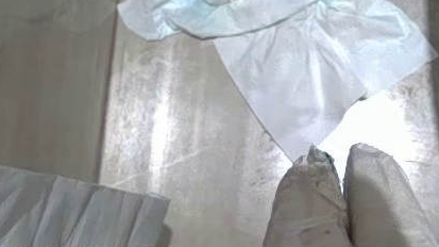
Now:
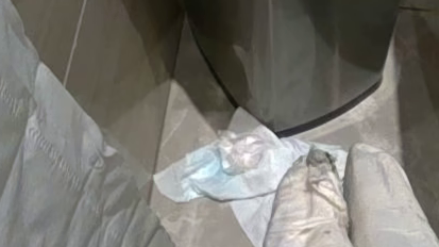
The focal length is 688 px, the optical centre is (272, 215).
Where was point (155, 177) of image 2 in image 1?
[120, 7]
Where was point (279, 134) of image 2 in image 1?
out of view
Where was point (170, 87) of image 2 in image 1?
out of view
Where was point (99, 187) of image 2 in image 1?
out of view
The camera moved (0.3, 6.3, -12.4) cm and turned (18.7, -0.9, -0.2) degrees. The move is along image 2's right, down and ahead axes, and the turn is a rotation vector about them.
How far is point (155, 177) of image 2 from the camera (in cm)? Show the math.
In image 1: (120, 7)
Lens distortion: small
With the camera's turn undone = (120, 7) rotated by (-18.7, 0.9, 0.2) degrees = (138, 237)
Shift in y = 237 − 177 = 60 px
Pixels from centre = 237 − 215 = 22 px
Depth = (focal length × move down − pixels from centre × move ahead) / shift = (688 × 6.3 − 22 × (-12.4)) / 60 = (4334.4 − (-272.8)) / 60 = 4607.2 / 60 = 76.8 cm
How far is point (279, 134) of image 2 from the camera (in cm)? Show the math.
In image 1: out of view, so can't triangulate
Depth by eye ≈ 77.7 cm
